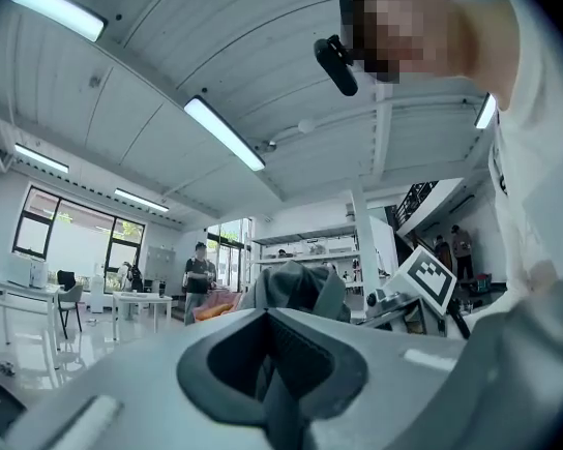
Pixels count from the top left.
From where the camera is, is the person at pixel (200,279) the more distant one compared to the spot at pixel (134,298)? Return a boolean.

True

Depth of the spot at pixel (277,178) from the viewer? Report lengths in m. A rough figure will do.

The range from the camera to the spot at pixel (277,178) is 2.84 m.

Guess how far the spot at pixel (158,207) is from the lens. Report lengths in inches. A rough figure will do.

Relative to the camera, the spot at pixel (158,207) sits at a depth of 107 in.

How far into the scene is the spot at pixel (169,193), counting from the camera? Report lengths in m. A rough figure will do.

The range from the camera to the spot at pixel (169,193) is 2.80 m.

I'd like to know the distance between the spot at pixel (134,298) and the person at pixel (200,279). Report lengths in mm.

In the real scene, the spot at pixel (134,298) and the person at pixel (200,279) are separated by 1115 mm, point to point.

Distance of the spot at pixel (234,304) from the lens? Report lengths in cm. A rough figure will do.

The depth of the spot at pixel (234,304) is 239 cm.

